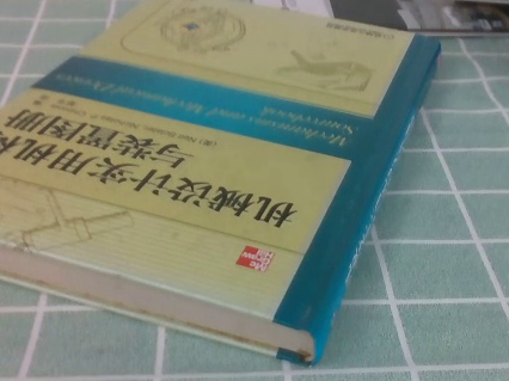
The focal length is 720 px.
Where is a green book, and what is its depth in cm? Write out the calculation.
Position in the image: (216, 153)
Edge pixels: (10, 102), (376, 204)
Apparent span = √((376 − 10)² + (204 − 102)²) = 380 px
Actual span ≈ 20.2 cm
Depth = focal length × actual span / apparent span = 720 × 20.2 / 380 = 38.3 cm
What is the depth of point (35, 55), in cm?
48.8
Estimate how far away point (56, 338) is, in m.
0.296
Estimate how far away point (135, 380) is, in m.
0.282
